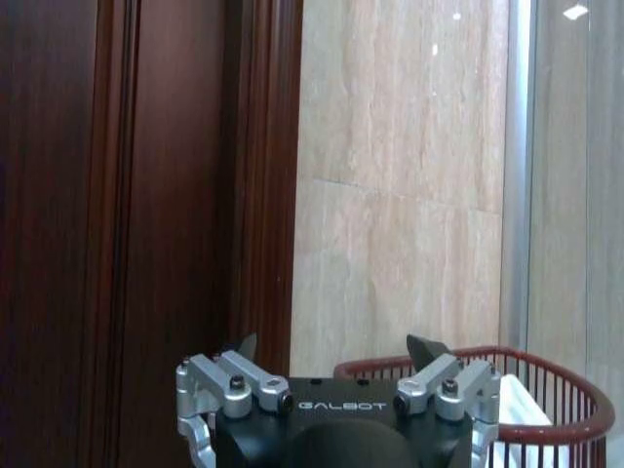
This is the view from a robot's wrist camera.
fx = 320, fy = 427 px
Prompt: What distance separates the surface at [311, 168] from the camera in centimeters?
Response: approx. 43.2 cm

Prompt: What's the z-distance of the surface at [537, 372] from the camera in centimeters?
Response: approx. 53.7 cm

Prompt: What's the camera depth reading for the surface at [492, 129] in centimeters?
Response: approx. 62.6 cm

